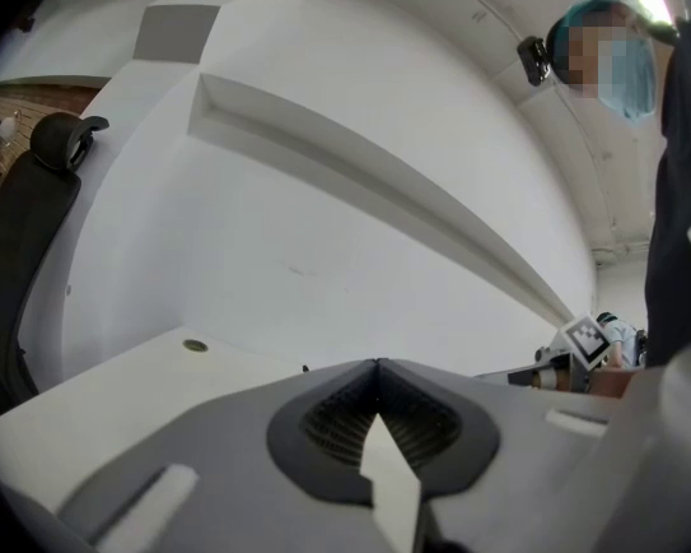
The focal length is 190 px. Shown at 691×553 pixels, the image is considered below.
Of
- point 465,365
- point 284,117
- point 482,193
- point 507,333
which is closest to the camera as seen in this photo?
point 284,117

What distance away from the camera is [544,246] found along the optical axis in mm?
840

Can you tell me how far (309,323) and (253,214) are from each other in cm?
39.0

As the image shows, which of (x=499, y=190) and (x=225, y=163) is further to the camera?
(x=499, y=190)

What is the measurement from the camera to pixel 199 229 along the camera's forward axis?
1.732ft

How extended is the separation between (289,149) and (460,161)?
67.0 cm

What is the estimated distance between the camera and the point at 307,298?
615mm

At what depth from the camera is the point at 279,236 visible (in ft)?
1.959

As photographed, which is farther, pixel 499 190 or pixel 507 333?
pixel 507 333

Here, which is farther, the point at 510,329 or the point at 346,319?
the point at 510,329

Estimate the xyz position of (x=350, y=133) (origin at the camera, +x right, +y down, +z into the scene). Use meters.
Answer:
(0.006, -0.442, 0.507)

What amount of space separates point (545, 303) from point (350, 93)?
1.940 metres

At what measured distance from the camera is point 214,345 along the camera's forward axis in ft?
1.592

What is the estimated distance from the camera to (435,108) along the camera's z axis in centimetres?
61.3

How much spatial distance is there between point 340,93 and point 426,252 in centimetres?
68.2

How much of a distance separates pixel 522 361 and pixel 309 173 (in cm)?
172.0

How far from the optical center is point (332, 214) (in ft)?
2.123

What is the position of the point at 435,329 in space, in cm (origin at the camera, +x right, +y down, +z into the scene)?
(38.1, 23.0, 75.0)

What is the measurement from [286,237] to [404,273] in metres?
0.443

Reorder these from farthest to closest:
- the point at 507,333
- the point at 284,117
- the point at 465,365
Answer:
the point at 507,333 > the point at 465,365 > the point at 284,117

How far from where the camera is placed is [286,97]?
1.447ft

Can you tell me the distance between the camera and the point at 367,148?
0.546 m

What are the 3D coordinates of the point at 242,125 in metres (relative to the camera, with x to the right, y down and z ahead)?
(-0.396, -0.547, 0.560)
